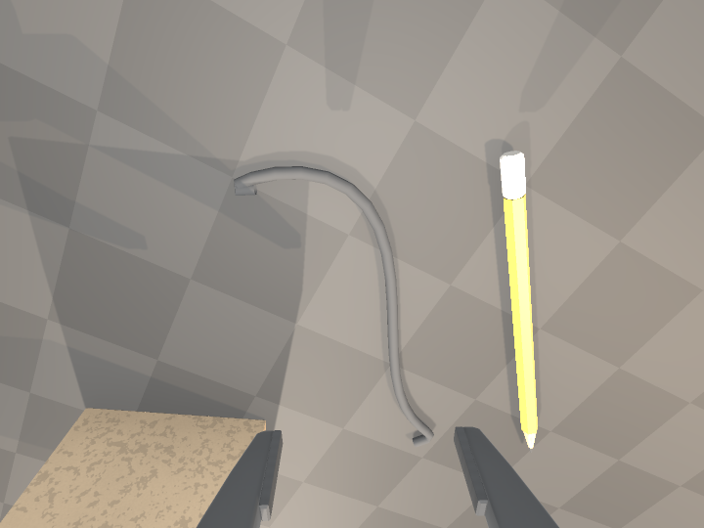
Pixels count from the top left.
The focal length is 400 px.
Along the camera's viewing axis, the spot at (324, 219) is 144 millimeters out.
The pencil at (520, 286) appears at a camera distance of 149 millimeters.
From the viewpoint of this photo, the spot at (421, 132) is 131 millimeters away.
Looking at the spot at (318, 245) and the spot at (646, 470), the one further back is the spot at (646, 470).
